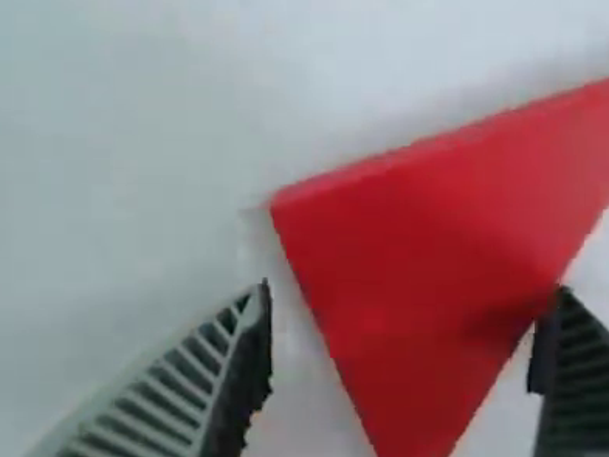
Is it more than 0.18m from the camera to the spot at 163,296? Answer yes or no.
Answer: no
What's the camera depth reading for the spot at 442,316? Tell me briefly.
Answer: 0.125m from the camera.
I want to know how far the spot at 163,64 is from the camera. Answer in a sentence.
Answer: Its depth is about 0.120m.
